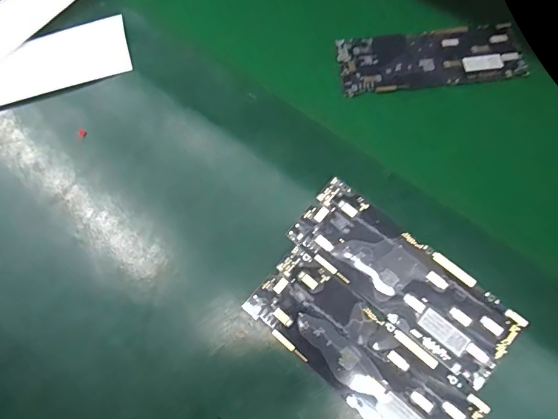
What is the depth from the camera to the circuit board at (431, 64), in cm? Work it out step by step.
Edge pixels: (338, 69), (520, 49)
True size across the line of sight ≈ 12.4 cm
Size in the image = √((520 − 338)² + (69 − 49)²) = 183 px
Focal length ≈ 390 px
Distance = focal length × true size ÷ size in the image = 390 × 12.4 ÷ 183 = 26.4 cm
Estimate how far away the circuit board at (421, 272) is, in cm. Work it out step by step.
Edge pixels: (307, 208), (498, 360)
True size across the line of sight ≈ 13.2 cm
Size in the image = √((498 − 307)² + (360 − 208)²) = 244 px
Distance = focal length × true size ÷ size in the image = 390 × 13.2 ÷ 244 = 21.1 cm
